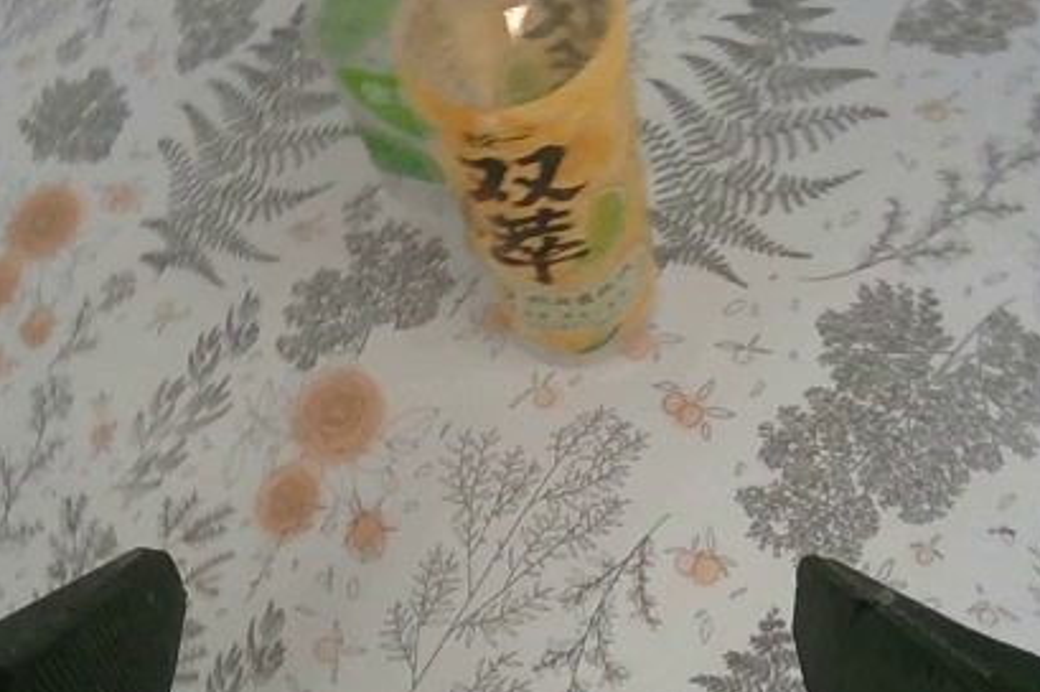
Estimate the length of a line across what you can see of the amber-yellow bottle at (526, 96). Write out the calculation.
Physical size: about 5.7 cm
Opposite edges: (417, 109), (632, 84)
Apparent size = sqrt((632 - 417)^2 + (109 - 84)^2) = 216 px
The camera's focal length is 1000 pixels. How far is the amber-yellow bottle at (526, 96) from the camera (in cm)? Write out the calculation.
Depth = focal length * physical size / apparent size = 1000 * 5.7 / 216 = 26.4 cm
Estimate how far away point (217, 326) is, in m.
0.450
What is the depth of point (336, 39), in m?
0.350
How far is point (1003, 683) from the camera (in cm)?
9.5
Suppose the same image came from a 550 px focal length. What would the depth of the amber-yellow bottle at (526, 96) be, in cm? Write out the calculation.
Depth = focal length * physical size / apparent size = 550 * 5.7 / 216 = 14.5 cm
